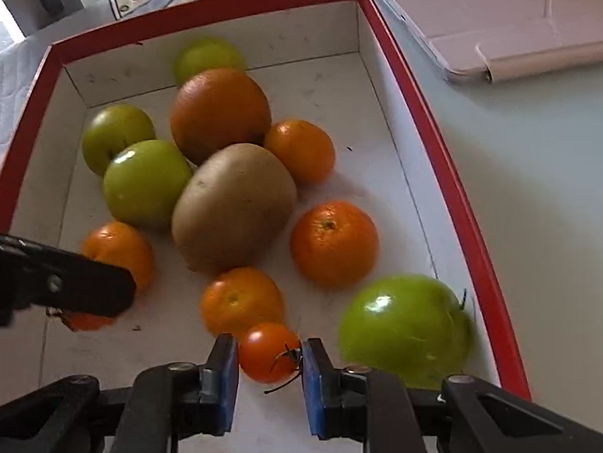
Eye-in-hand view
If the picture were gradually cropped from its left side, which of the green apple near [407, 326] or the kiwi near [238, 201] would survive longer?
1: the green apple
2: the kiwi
1
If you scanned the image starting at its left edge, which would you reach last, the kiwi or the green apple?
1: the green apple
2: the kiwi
1
